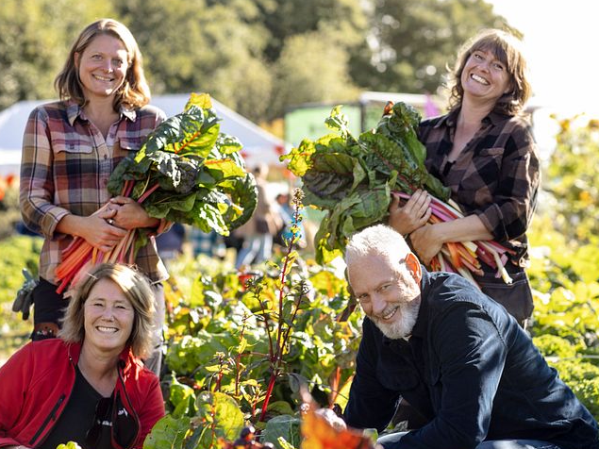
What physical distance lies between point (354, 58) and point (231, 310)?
58661 mm

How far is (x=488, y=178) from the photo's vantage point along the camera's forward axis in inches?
133

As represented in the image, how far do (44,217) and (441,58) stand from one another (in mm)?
63693

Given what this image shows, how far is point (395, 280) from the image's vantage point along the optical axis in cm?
263

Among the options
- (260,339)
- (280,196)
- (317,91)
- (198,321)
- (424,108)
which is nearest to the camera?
(260,339)

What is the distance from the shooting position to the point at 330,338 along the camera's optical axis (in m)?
3.75

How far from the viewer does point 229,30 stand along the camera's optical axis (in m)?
49.4

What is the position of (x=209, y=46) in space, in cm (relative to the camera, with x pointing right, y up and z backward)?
(-485, 962, -4675)

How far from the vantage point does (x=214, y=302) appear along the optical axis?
4181mm

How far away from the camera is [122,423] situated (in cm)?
299

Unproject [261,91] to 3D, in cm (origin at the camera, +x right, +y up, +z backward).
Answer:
(-197, 698, -4523)

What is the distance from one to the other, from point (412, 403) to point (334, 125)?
1129mm

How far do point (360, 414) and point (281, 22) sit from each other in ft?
191

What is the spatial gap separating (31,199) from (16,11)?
27.9 m

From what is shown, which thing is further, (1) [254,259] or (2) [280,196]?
(1) [254,259]

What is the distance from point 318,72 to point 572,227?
3952 centimetres

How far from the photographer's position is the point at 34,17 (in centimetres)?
2937

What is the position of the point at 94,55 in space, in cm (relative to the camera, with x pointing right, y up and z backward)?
(-83, 69, -349)

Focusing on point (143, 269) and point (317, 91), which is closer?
point (143, 269)

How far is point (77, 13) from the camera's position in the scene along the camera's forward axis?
109ft

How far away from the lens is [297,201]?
2553mm

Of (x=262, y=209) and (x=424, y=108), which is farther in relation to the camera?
(x=424, y=108)

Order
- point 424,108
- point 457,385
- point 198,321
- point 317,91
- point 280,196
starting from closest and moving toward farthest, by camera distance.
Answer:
1. point 457,385
2. point 198,321
3. point 280,196
4. point 424,108
5. point 317,91
